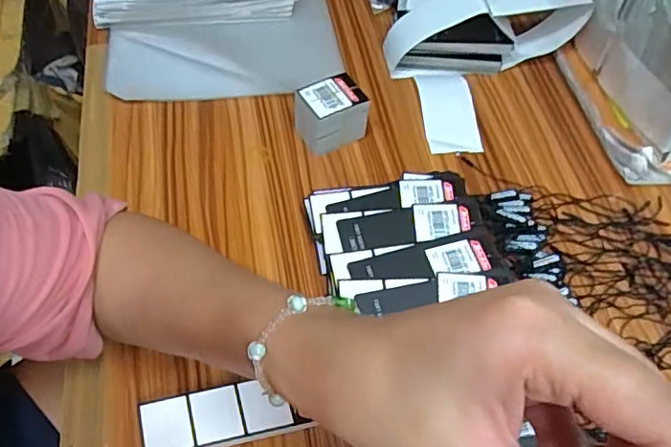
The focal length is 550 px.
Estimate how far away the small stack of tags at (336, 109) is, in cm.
47.6
